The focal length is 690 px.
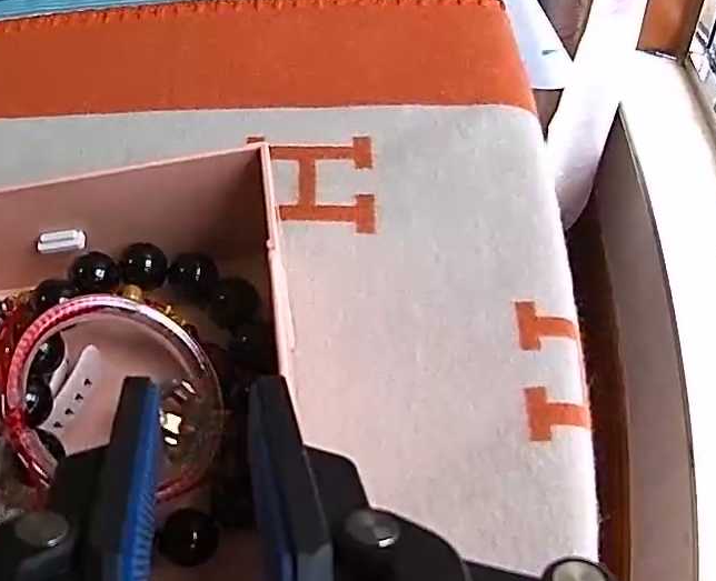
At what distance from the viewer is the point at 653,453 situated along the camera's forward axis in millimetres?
635

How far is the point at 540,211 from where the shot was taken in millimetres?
227

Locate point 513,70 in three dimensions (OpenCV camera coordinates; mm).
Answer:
(67, -88, 267)

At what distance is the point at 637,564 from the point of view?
61.9 cm

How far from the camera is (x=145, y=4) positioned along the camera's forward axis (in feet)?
1.002

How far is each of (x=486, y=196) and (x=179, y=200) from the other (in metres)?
0.105

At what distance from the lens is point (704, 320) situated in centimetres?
61.4

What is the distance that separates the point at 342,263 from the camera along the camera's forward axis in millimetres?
216

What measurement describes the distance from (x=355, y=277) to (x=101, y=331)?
7.9cm

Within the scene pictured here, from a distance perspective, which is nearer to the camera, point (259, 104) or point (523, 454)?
point (523, 454)

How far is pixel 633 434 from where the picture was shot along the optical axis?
0.693 metres

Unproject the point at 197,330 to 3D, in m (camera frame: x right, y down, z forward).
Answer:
(-0.045, 0.012, 0.190)

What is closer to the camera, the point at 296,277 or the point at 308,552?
the point at 308,552

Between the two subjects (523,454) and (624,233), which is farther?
(624,233)

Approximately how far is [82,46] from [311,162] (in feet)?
0.454

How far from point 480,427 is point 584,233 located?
2.612ft

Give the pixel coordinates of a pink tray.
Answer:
[261, 210]

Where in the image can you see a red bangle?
(111, 322)

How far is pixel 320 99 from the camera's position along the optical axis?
0.849ft
